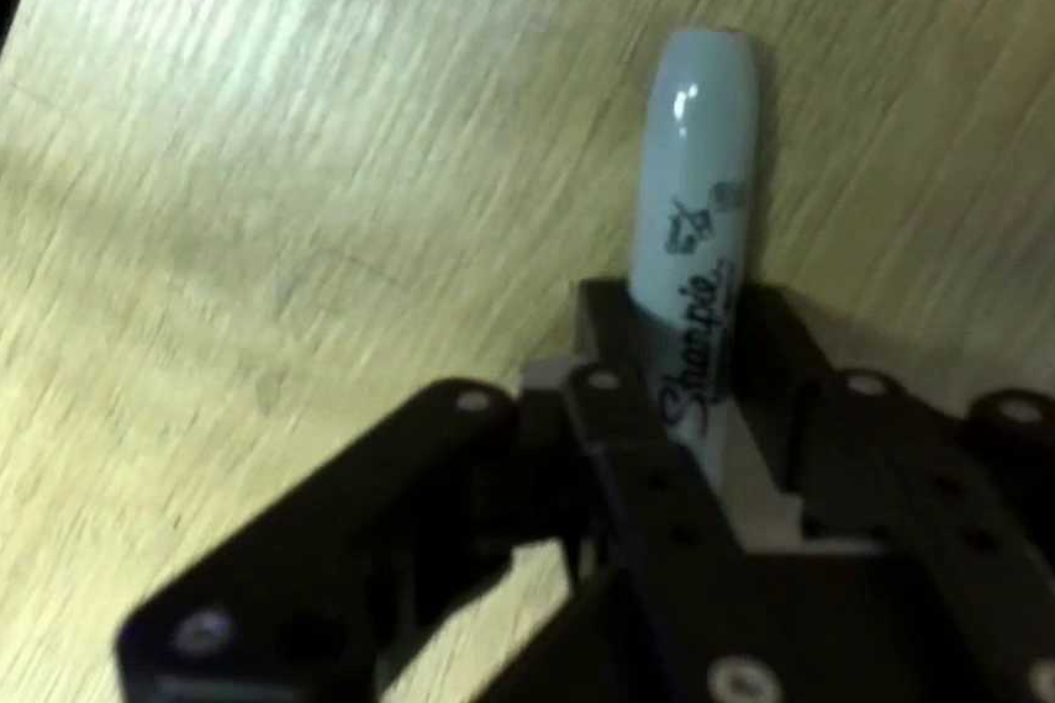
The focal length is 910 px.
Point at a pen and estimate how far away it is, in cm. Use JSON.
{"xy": [702, 123], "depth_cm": 15.6}
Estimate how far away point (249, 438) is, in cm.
19.2
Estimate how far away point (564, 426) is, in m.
0.123
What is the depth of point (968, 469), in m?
0.100
